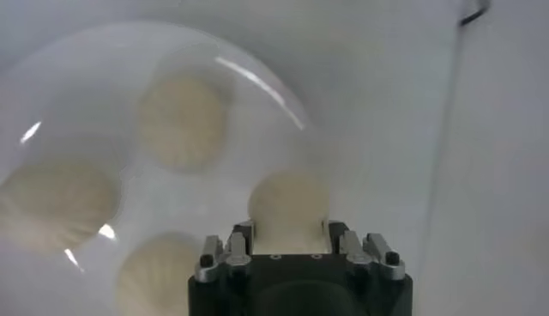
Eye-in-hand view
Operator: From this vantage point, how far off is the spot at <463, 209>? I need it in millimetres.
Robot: Approx. 359 millimetres
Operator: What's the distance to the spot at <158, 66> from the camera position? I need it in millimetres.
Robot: Approx. 250 millimetres
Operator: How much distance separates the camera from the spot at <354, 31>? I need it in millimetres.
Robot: Approx. 297 millimetres
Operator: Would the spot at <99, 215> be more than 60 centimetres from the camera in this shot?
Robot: Nope
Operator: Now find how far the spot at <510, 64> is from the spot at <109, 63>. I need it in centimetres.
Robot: Approx. 45.2 centimetres
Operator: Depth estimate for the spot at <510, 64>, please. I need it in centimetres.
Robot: Approx. 34.7 centimetres
